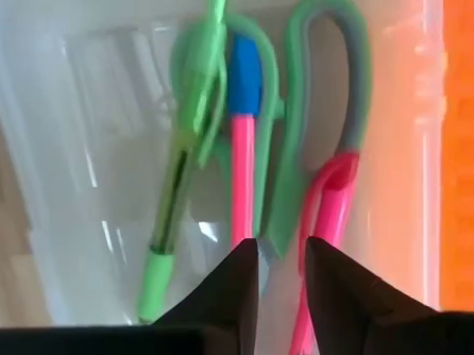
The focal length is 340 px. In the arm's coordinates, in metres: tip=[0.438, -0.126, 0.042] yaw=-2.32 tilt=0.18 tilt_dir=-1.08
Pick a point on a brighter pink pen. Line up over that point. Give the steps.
Brighter pink pen: pixel (320, 227)
Spot straight below the gripper: (268, 226)
Offset right in the picture ≈ 0.018 m
Offset up in the picture ≈ 0.001 m
Picture right, in the arm's axes = (cos(yaw), sin(yaw)) = (cos(-2.32), sin(-2.32)) = (-0.681, -0.732)
Picture up, in the arm's axes = (-sin(yaw), cos(yaw)) = (0.732, -0.681)
Move = offset right · picture right + offset up · picture up = 0.018 · (-0.681, -0.732) + 0.001 · (0.732, -0.681) = (-0.012, -0.014) m
Goal = tip + move = (0.438, -0.126) + (-0.012, -0.014) = (0.426, -0.140) m
Length of the move = √((-0.012)² + (-0.014)²) = 0.018 m
Lined up already (within 0.02 m)? 0.018 < 0.02, so yes
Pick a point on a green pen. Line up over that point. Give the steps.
Green pen: pixel (179, 159)
Spot straight below the gripper: (268, 226)
Offset right in the picture ≈ -0.034 m
Offset up in the picture ≈ 0.026 m
Picture right, in the arm's axes = (cos(yaw), sin(yaw)) = (cos(-2.32), sin(-2.32)) = (-0.681, -0.732)
Picture up, in the arm's axes = (-sin(yaw), cos(yaw)) = (0.732, -0.681)
Move = offset right · picture right + offset up · picture up = -0.034 · (-0.681, -0.732) + 0.026 · (0.732, -0.681) = (0.042, 0.007) m
Goal = tip + move = (0.438, -0.126) + (0.042, 0.007) = (0.480, -0.119) m
Length of the move = √(0.042² + 0.007²) = 0.043 m
Lined up already (within 0.02 m)? 0.043 ≥ 0.02, so no
